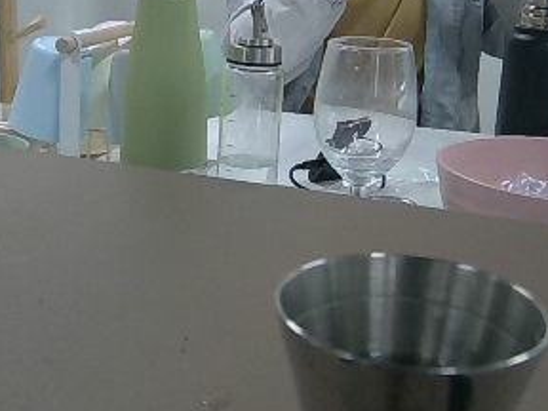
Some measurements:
farther item, point (411, 248) vs point (339, 271) ... point (411, 248)
point (461, 35) camera distance ... 1373 mm
point-to-point distance point (478, 311)–point (411, 248) ... 340 mm
point (50, 204) camera range ... 550 mm
farther from lens, point (478, 311) or point (99, 354) ... point (99, 354)
